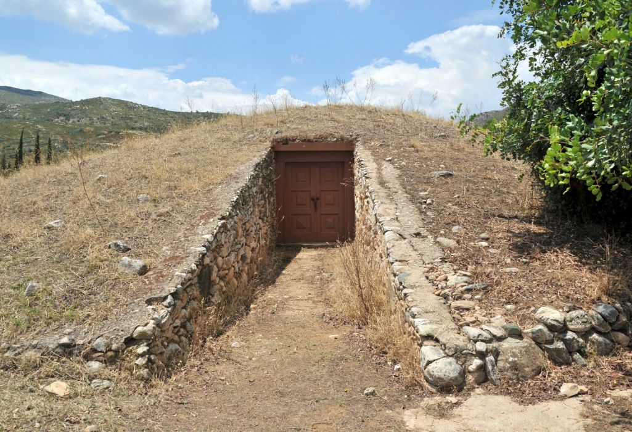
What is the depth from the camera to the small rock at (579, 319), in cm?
449.6
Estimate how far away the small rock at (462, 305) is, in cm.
484.0
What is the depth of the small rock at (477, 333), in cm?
434.0
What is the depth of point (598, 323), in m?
4.52
